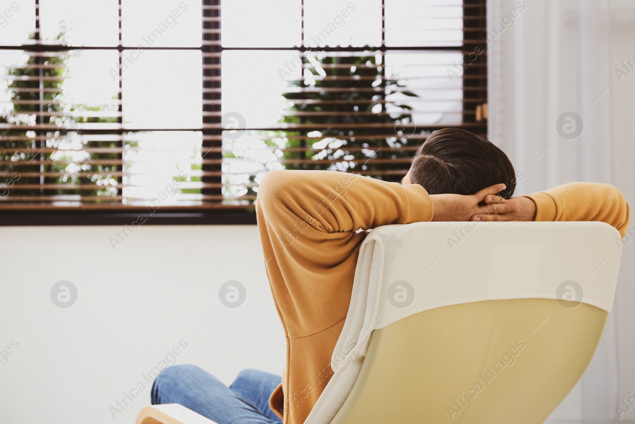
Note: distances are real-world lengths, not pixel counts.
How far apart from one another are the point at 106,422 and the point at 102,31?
63.5 inches

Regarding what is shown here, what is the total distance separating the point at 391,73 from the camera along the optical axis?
2.06 meters

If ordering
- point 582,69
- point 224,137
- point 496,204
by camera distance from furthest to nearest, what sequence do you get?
point 224,137 > point 582,69 > point 496,204

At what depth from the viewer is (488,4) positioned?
79.2 inches

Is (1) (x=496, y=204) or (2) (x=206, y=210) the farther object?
(2) (x=206, y=210)

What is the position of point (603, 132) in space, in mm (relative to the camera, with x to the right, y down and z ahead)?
(979, -273, 1630)

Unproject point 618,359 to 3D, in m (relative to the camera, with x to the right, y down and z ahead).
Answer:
(1.00, 0.49, 1.58)

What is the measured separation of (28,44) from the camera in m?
1.97

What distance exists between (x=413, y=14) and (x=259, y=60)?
0.70 meters

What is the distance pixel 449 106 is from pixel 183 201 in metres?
1.23

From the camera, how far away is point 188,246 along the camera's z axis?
1.98 meters

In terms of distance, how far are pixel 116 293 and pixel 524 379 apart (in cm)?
165

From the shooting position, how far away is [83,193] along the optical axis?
197 centimetres

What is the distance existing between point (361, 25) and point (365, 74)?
22cm

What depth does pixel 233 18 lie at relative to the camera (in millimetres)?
2036

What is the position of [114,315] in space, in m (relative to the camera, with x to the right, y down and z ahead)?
(-0.83, 0.43, 1.96)

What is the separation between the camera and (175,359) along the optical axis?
1965 millimetres

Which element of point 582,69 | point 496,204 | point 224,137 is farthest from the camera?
point 224,137

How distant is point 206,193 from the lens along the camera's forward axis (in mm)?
2050

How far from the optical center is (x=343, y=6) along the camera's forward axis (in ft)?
6.72

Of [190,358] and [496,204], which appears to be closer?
[496,204]

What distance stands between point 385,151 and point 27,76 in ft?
5.00
